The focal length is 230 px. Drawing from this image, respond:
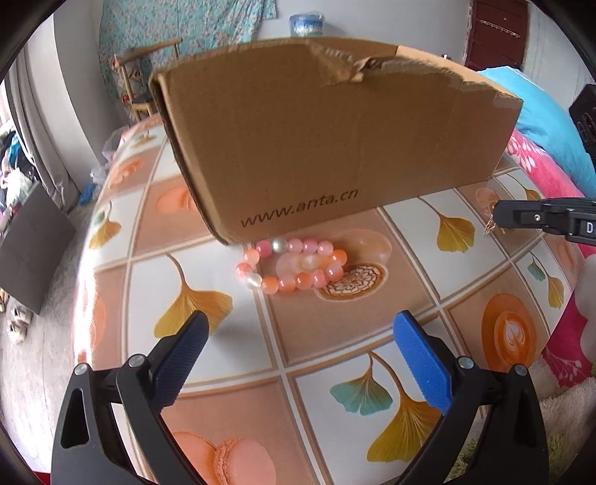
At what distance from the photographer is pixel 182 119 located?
2.78 inches

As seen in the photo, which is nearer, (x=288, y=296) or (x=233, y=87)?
(x=233, y=87)

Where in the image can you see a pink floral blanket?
(570, 335)

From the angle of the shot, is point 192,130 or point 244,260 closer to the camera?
point 192,130

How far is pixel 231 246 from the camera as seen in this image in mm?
147

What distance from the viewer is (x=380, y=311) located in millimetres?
119

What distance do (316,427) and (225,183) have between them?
0.126 meters

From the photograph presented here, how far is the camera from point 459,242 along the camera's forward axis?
5.67 inches

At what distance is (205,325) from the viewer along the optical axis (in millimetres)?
106

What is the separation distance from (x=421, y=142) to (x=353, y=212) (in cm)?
7.0

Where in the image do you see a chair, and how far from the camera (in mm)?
[143, 107], 768 mm

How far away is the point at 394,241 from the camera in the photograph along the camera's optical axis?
0.478ft

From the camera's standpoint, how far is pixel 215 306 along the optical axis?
12.3 cm

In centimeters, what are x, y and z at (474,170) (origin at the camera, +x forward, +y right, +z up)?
(16.7, 17.4, 8.0)

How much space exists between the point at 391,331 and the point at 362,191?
8.9 centimetres

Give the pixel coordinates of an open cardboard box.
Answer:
[335,141]

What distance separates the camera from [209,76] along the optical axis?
0.198 feet

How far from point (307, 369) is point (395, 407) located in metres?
0.050

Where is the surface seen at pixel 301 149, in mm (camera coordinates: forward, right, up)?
(102, 1, 49)

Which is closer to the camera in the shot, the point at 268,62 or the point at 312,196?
the point at 268,62
